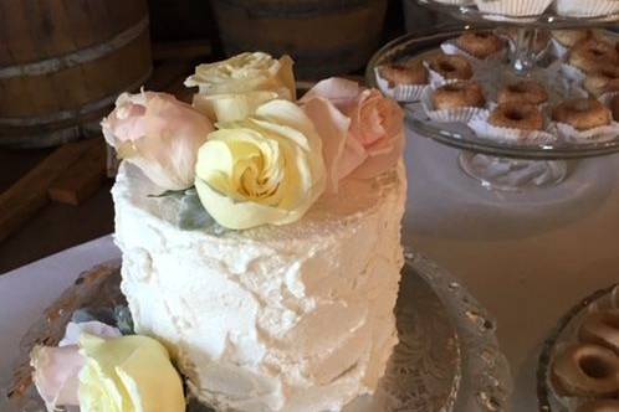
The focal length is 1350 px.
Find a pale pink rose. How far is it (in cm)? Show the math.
Position in the image: (354, 129)
Endpoints: (322, 81), (383, 171)
Size in the image = √((383 − 322)² + (171 − 81)²) = 109 px
True size ≈ 5.7 cm
Distance = focal length × true size ÷ size in the image = 1350 × 5.7 ÷ 109 = 70.6 cm
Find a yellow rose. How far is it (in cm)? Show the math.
Position in the image: (261, 168)
Endpoints: (205, 207), (315, 129)
Size in the image = √((315 − 205)² + (207 − 129)²) = 135 px
True size ≈ 6.5 cm
Distance = focal length × true size ÷ size in the image = 1350 × 6.5 ÷ 135 = 65.0 cm
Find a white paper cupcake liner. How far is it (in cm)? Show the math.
Position in the image: (506, 132)
Endpoints: (467, 124), (556, 139)
Size in the image = √((556 − 467)² + (139 − 124)²) = 90 px
True size ≈ 7.0 cm
Distance = focal length × true size ÷ size in the image = 1350 × 7.0 ÷ 90 = 105.0 cm
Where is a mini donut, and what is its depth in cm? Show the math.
Position in the image: (582, 114)
Endpoints: (552, 112), (612, 116)
Size in the image = √((612 − 552)² + (116 − 112)²) = 60 px
True size ≈ 4.7 cm
Distance = focal length × true size ÷ size in the image = 1350 × 4.7 ÷ 60 = 105.8 cm
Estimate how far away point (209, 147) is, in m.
0.662
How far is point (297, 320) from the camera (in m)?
0.706
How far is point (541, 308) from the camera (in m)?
0.923
